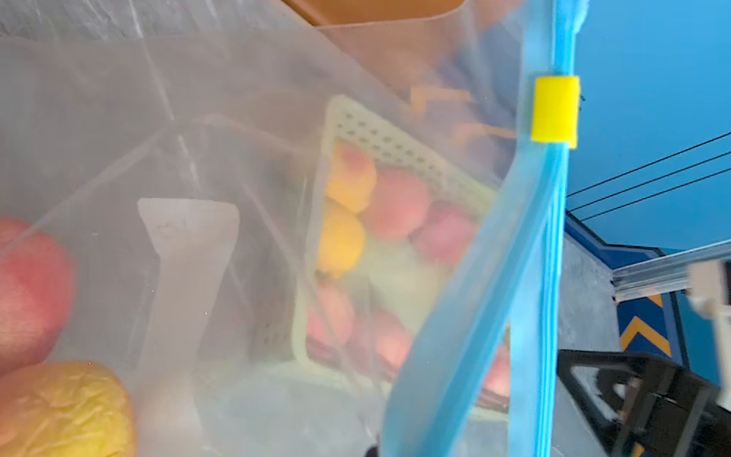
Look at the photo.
Give the depth of point (228, 5) relative to the camera. Report lengths in cm. Tell me briefly. It's 46.0 cm away.
For this image, determine the depth of point (651, 416). Report lengths in cm. Tell me briefly. I'd say 29.0 cm.
Is distance camera to point (699, 242) smaller than 50 cm? no
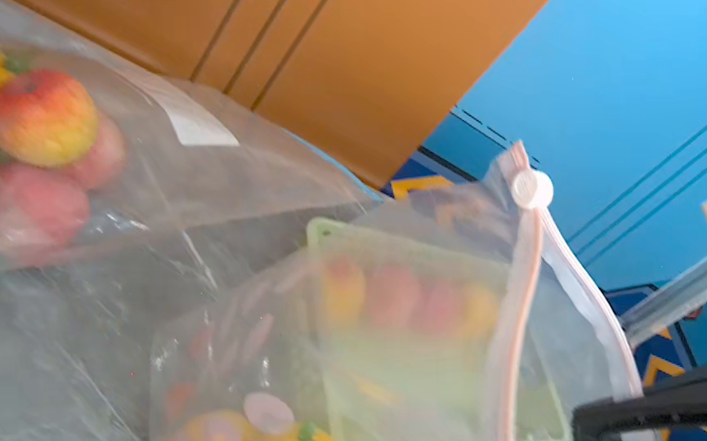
Give the depth of point (650, 234) relative to the camera. Report lengths in cm. Tell me briefly. It's 85.2 cm away.
For this image, determine the depth of point (494, 109). Report lengths in cm. Tell me briefly. I'd say 69.5 cm.
Is distance camera to point (577, 425) smaller than 47 cm? yes
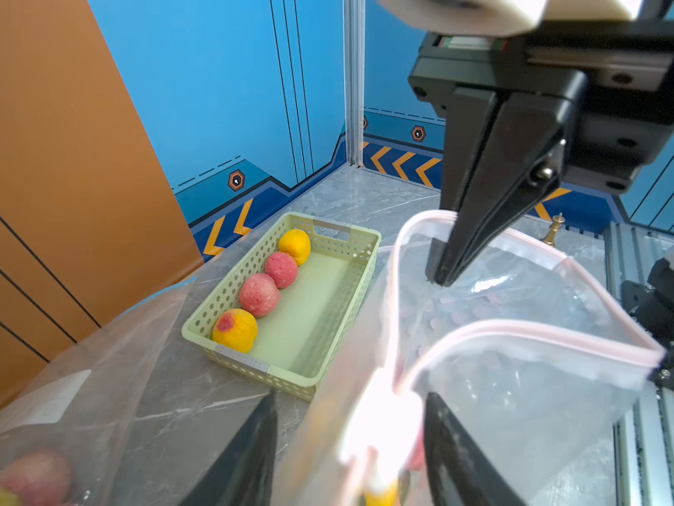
Give the depth of the basket located at (202, 317) relative to the camera. Report lengths in cm. Tell me briefly. It's 42.9 cm away.
For this image, determine the depth of point (383, 179). Report lengths in cm. Tell me briefly. I'd say 85.2 cm.
Is distance camera to point (114, 263) smaller than 77 cm? yes
